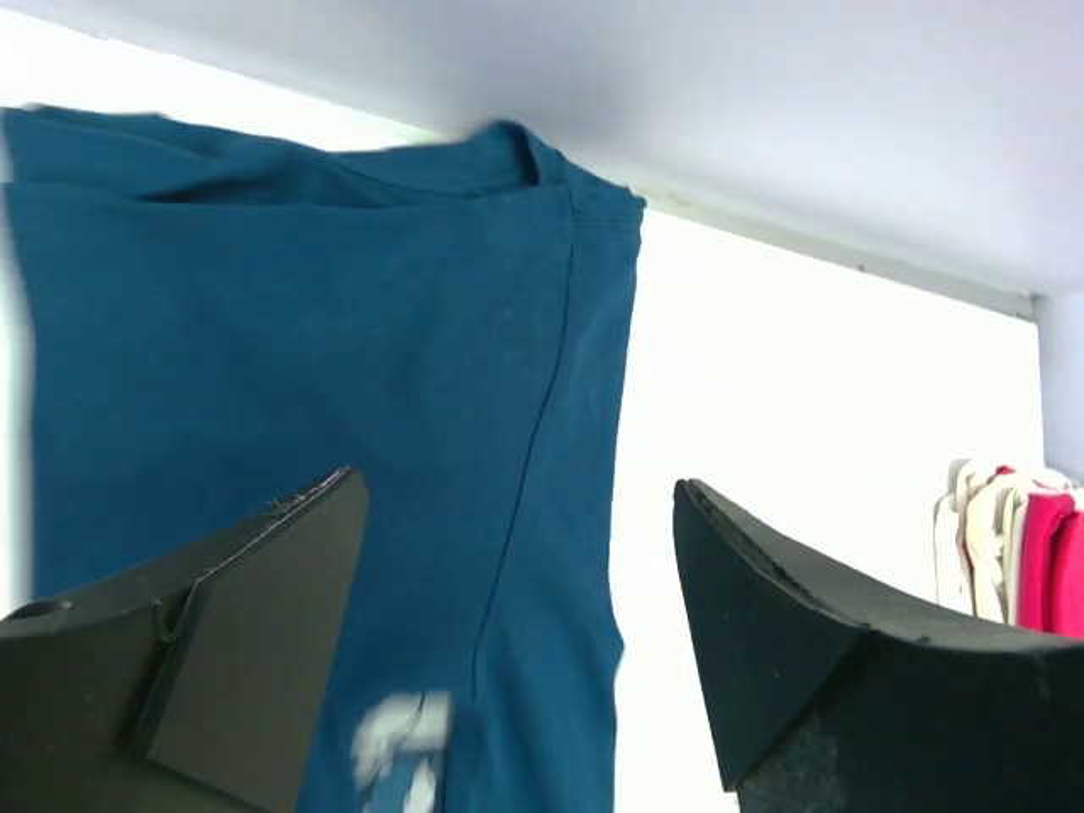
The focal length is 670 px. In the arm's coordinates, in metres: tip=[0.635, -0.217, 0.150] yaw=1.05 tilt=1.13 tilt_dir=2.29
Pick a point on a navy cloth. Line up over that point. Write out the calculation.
Navy cloth: pixel (265, 314)
Going straight down, the gripper lands at: (338, 495)
Offset right in the picture: about -0.031 m
Offset up in the picture: about 0.065 m
Picture right, in the arm's axes = (cos(yaw), sin(yaw)) = (cos(1.05), sin(1.05)) = (0.498, 0.867)
Picture up, in the arm's axes = (-sin(yaw), cos(yaw)) = (-0.867, 0.498)
Move = offset right * picture right + offset up * picture up = -0.031 * (0.498, 0.867) + 0.065 * (-0.867, 0.498) = (-0.072, 0.005) m
Goal = tip + move = (0.635, -0.217) + (-0.072, 0.005) = (0.563, -0.212) m
Distance to move = sqrt((-0.072)^2 + 0.005^2) = 0.072 m
Lined up before the move (within 0.02 m)? 0.072 >= 0.02, so no
